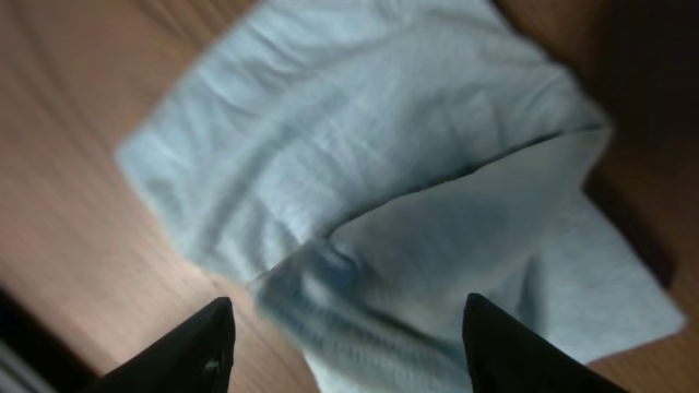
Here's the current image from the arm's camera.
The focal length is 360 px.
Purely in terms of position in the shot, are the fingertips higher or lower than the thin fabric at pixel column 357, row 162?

The fingertips are lower in the shot.

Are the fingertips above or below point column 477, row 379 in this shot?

In the shot, the fingertips are above point column 477, row 379.

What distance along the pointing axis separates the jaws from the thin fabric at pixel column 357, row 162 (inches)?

That'd be 3.7 inches.

